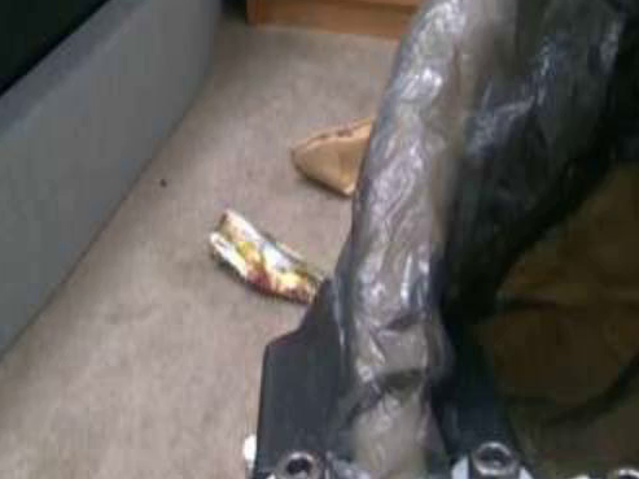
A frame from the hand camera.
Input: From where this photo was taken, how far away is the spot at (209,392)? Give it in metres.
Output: Around 0.617 m
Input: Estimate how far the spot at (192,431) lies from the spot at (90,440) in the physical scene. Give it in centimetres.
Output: Around 9.6 cm
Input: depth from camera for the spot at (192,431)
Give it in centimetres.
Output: Around 58.7 cm
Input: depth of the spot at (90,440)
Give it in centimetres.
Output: Around 57.9 cm
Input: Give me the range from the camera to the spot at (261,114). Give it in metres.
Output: Around 0.966 m
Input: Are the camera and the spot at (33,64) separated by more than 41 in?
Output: No
